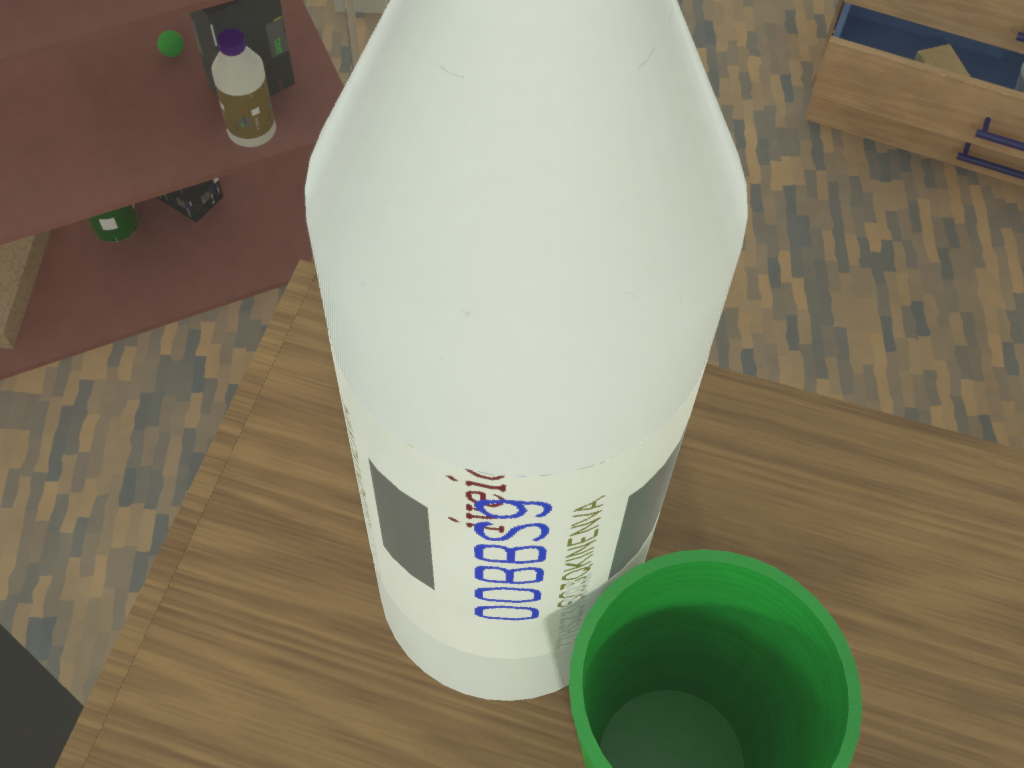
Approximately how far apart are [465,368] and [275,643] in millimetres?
195

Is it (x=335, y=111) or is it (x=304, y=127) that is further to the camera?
(x=304, y=127)

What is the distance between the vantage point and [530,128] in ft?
0.567

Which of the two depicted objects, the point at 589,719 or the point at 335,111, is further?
the point at 589,719

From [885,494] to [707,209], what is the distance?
0.224 m

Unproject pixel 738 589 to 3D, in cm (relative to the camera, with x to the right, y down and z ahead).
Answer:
(5.5, 5.0, 30.8)

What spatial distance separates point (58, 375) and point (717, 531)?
57.82 inches

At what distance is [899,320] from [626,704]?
1510 mm

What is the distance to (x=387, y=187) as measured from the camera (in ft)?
0.619

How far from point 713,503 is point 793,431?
38mm

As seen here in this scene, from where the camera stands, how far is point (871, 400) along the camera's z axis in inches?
67.07

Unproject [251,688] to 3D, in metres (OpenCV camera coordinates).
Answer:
(-0.074, 0.087, 0.361)

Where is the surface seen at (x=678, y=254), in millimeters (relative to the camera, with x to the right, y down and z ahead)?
(26, -20, 195)

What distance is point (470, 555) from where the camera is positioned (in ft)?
0.876

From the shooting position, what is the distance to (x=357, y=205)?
0.642 feet

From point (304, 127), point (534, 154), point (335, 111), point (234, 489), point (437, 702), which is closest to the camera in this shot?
point (534, 154)

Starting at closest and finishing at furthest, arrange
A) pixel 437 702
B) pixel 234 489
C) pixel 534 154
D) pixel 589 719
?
pixel 534 154
pixel 589 719
pixel 437 702
pixel 234 489

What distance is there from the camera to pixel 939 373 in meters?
1.727

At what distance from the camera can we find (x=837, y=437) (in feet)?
1.329

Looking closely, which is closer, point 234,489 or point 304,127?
point 234,489

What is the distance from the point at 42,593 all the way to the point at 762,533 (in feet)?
4.405

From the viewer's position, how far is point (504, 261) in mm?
186

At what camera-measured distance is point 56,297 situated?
68.60 inches
